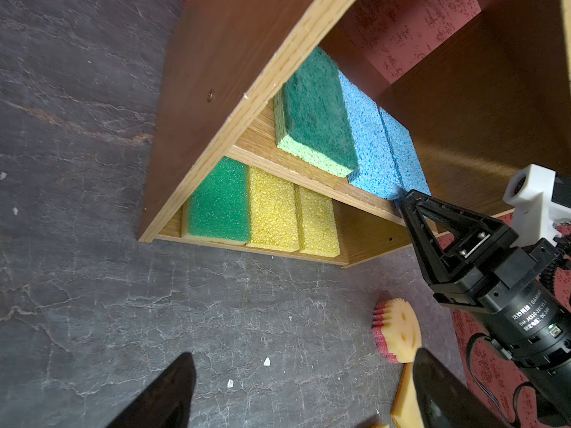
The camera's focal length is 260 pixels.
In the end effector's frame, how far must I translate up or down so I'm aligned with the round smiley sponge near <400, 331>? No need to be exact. 0.28 metres down.
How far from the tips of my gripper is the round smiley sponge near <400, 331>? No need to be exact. 0.41 metres.
